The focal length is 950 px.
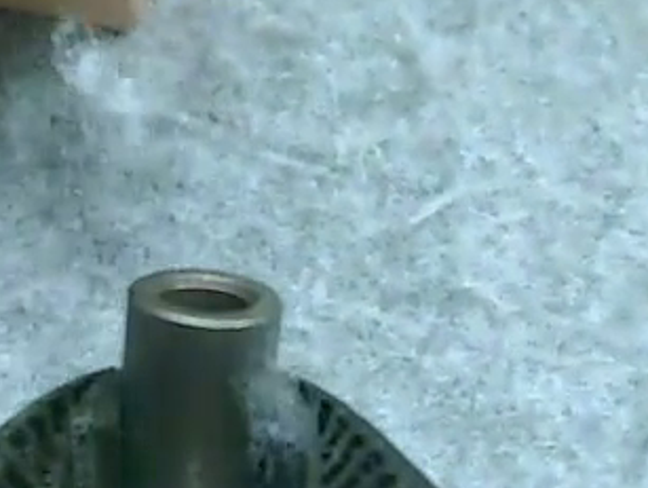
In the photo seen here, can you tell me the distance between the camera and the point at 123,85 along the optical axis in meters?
0.18

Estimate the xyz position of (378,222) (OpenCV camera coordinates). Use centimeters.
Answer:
(1.0, -0.4, 18.0)

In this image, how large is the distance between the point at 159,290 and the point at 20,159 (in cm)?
8.3

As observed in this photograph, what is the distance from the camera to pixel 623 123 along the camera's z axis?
187 mm

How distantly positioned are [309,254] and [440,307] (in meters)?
0.03

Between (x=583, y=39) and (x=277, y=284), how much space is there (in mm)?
76

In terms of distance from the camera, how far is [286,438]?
10.7cm

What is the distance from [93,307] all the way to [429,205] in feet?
0.21

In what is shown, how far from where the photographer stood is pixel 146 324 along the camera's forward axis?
4.00 inches

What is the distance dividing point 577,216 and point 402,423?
51mm

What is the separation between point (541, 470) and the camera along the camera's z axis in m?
0.18

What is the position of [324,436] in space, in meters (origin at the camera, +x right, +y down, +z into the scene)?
(0.000, 0.022, 0.109)

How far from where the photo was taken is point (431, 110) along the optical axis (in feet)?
0.60

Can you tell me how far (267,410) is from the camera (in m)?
0.11

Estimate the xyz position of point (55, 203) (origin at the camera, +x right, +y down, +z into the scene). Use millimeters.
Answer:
(-50, -8, 175)

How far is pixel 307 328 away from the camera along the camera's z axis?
0.18m

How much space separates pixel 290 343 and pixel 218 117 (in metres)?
0.04

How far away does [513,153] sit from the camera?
18.4 centimetres
